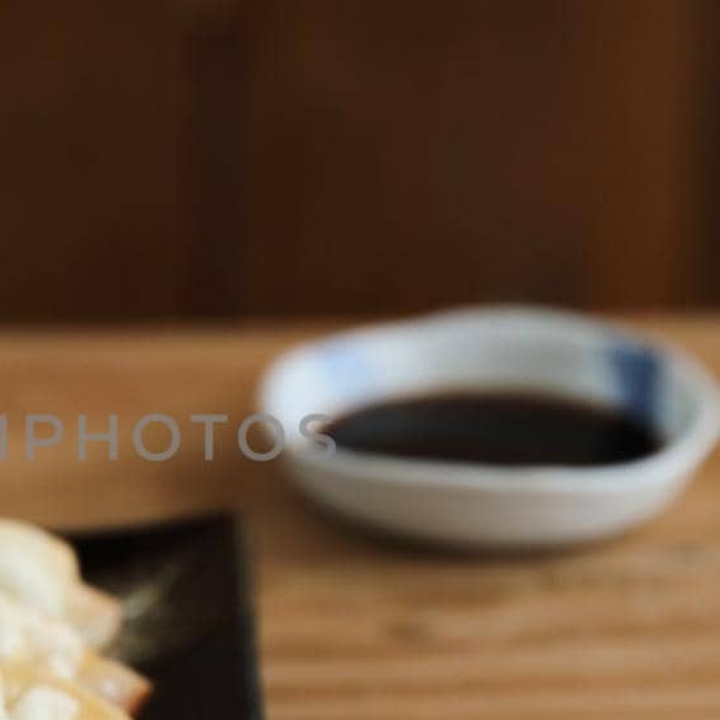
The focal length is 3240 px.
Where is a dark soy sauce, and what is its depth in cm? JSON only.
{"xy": [494, 430], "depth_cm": 70.4}
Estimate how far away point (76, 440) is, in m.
0.748
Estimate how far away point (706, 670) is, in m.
0.620
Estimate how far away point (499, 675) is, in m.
0.620
